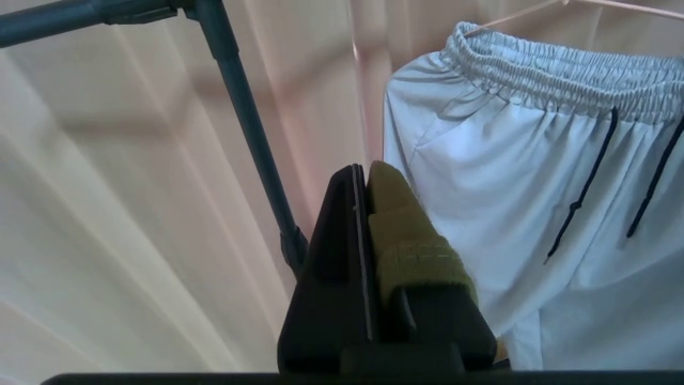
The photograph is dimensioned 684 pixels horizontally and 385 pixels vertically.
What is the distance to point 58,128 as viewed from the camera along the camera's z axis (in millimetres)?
388

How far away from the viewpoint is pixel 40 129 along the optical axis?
38.4 cm

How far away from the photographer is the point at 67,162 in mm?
413

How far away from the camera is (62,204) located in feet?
1.454

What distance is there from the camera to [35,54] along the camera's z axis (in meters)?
0.344

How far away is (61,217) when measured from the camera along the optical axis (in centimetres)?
45.3

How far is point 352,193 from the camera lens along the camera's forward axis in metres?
0.108
